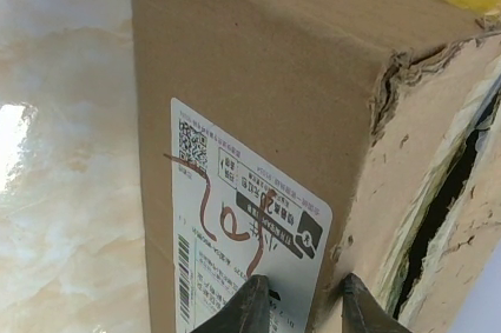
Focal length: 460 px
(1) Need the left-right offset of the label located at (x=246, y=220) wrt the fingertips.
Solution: 1.8 centimeters to the left
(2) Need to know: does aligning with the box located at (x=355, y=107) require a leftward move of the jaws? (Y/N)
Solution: N
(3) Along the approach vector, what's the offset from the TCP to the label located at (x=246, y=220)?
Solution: ~1.1 centimeters
